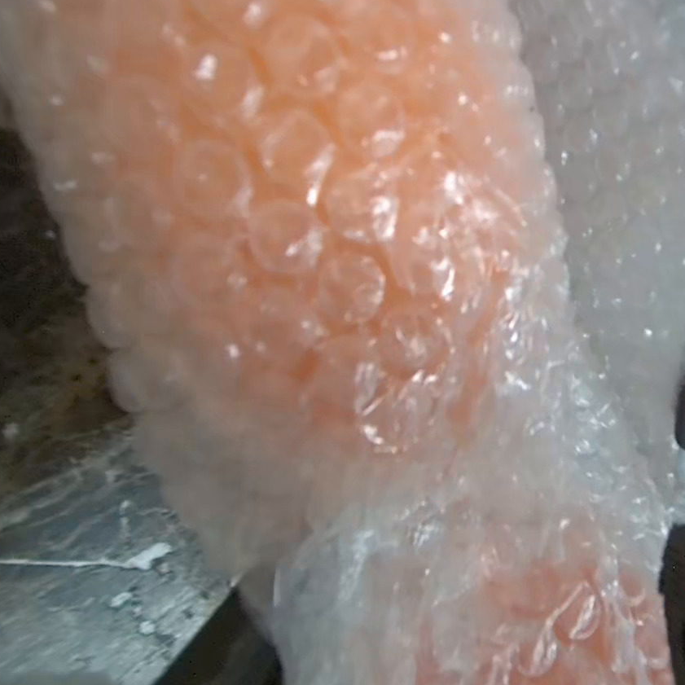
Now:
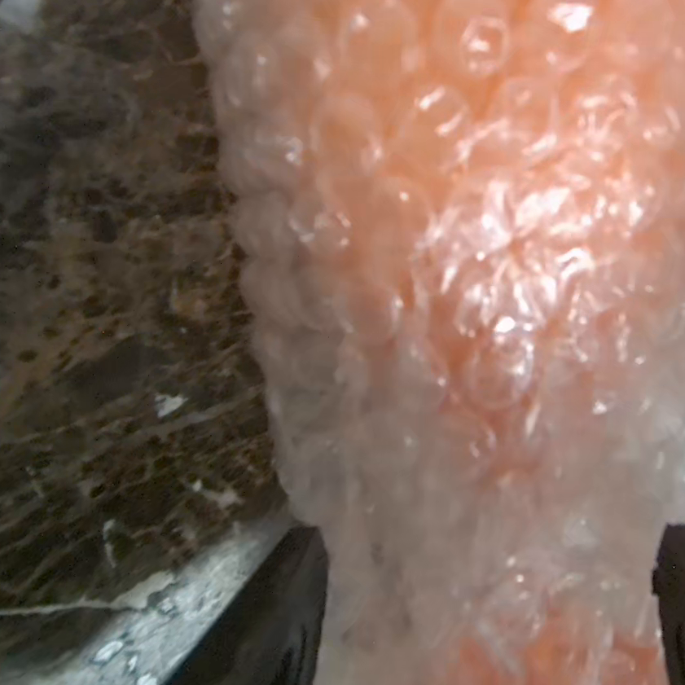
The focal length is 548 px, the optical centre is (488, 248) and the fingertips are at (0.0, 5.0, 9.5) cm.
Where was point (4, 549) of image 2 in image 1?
[53, 516]
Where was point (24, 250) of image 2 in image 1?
[76, 303]
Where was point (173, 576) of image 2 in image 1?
[170, 546]
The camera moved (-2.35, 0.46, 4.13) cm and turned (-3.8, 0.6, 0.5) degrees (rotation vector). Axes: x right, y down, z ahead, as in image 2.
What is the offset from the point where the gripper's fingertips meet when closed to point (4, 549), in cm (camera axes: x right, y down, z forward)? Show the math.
Match in image 1: (53, 516)
Lens distortion: small
Without the rotation = (53, 516) rotated by (3.8, -0.6, -0.5) degrees = (59, 478)
Parallax in y = 478 − 549 = -71 px
Pixels from centre = 478 − 248 = 230 px
Depth = (focal length × move down − pixels from centre × move ahead) ÷ parallax = (548 × 0.46 − 230 × 4.13) ÷ (-71) = (252.08 − 949.9) ÷ (-71) = -697.82 ÷ (-71) = 9.8 cm
Right of the camera ≈ -8.7 cm
Down from the camera ≈ 5.1 cm
Offset = (right, down, depth) − fingertips = (-8.7, 5.1, 9.8) − (0.0, 5.0, 9.5) = (-8.7, 0.1, 0.3) cm
Between the fingers? no
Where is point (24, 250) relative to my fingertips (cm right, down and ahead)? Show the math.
Match in image 1: (76, 303)
Lens distortion: small
Without the rotation = (76, 303) rotated by (3.8, -0.6, -0.5) degrees = (69, 270)
Parallax in x = 69 − 24 = 45 px
Pixels from centre = 69 − 488 = -419 px
Depth = (focal length × move right − pixels from centre × move ahead) ÷ parallax = (548 × (-2.35) − (-419) × 4.13) ÷ 45 = (-1287.8 − (-1730.47)) ÷ 45 = 442.67 ÷ 45 = 9.8 cm
Right of the camera = (x − centre x) × depth ÷ focal length = (24 − 488) × 9.8 ÷ 548 = -8.3 cm
Down from the camera = (y − centre y) × depth ÷ focal length = (250 − 248) × 9.8 ÷ 548 = 0.0 cm
Offset = (right, down, depth) − fingertips = (-8.3, 0.0, 9.8) − (0.0, 5.0, 9.5) = (-8.3, -5.0, 0.3) cm
Between the fingers? no
